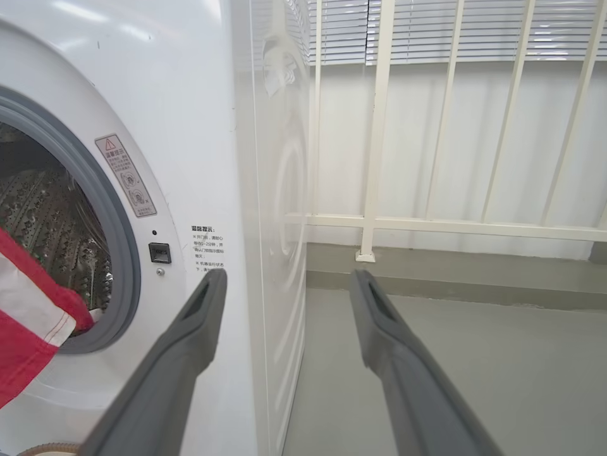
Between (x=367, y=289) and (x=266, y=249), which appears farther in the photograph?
(x=266, y=249)

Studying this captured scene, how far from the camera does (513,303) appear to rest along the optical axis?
1.11 m

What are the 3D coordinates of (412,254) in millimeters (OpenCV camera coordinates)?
(458, 115, 1341)

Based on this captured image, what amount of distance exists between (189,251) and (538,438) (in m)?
0.80

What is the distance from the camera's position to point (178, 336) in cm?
7.5

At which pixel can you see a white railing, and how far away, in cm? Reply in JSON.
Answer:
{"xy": [442, 222], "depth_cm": 122.2}

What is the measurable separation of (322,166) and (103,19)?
1095 millimetres

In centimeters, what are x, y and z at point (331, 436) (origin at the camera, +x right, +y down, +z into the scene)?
(5.9, 43.8, 62.0)

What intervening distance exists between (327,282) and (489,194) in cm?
64.9

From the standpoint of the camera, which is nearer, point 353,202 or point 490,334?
point 490,334

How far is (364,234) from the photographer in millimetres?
1246

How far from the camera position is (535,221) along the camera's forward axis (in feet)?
4.08

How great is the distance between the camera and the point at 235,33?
0.787ft

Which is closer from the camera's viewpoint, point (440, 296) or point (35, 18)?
point (35, 18)

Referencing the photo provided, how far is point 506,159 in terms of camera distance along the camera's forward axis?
3.961 feet

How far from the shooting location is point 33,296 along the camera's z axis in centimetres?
26.5

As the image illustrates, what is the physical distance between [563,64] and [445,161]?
46.2 centimetres

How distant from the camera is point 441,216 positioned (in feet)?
4.26
